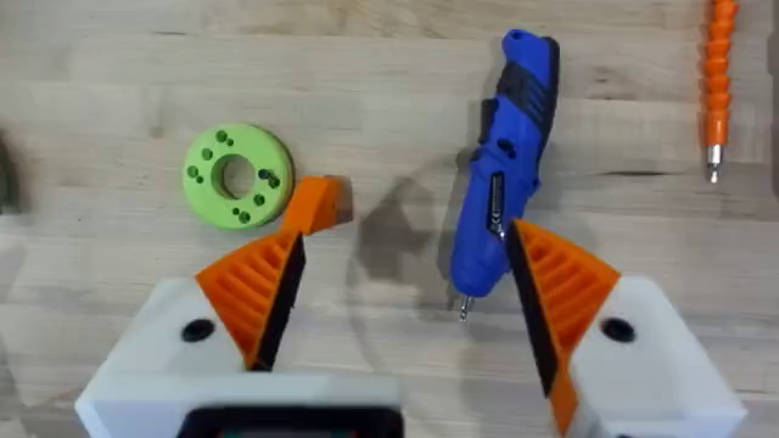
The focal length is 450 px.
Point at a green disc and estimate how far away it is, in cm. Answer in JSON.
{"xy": [228, 140], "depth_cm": 36.6}
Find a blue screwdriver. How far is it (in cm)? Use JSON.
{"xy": [517, 113], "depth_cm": 32.8}
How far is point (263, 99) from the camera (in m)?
0.380
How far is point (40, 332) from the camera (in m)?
0.408
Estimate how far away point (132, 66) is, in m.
0.388
